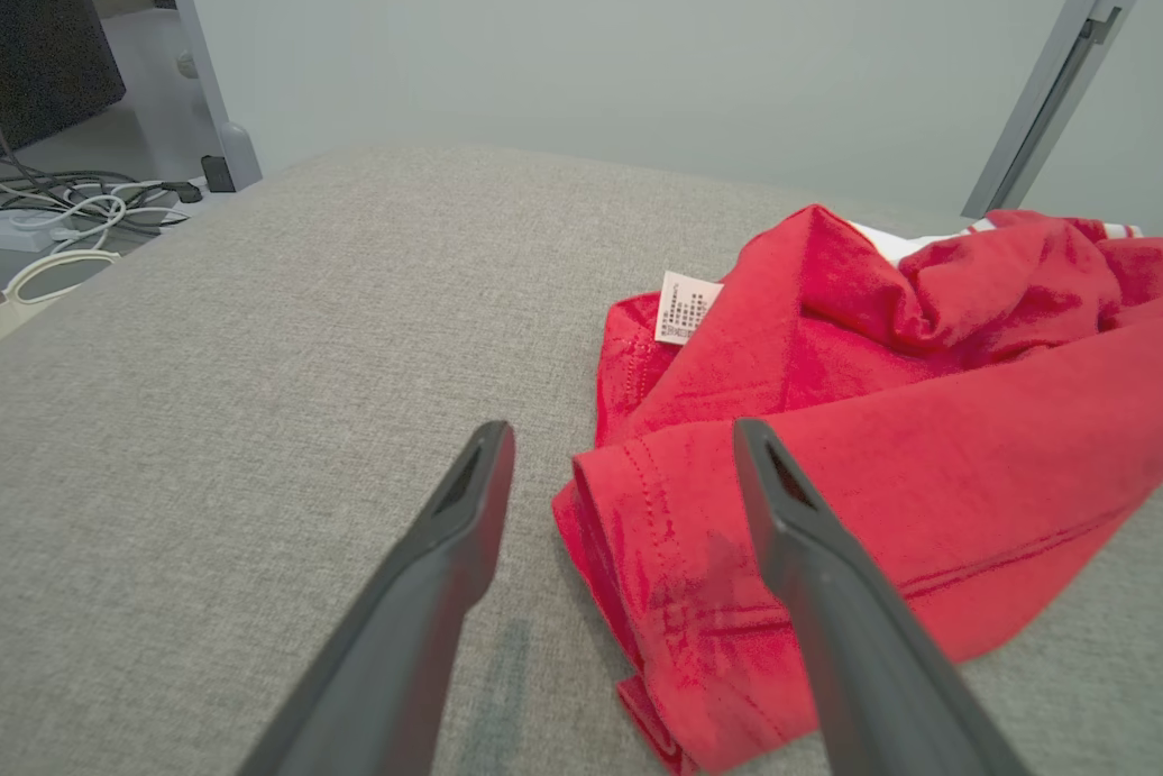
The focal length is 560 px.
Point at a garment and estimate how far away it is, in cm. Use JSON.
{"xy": [989, 384], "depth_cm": 17.7}
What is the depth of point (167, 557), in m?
0.148
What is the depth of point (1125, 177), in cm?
62.1
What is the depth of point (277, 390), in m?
0.195
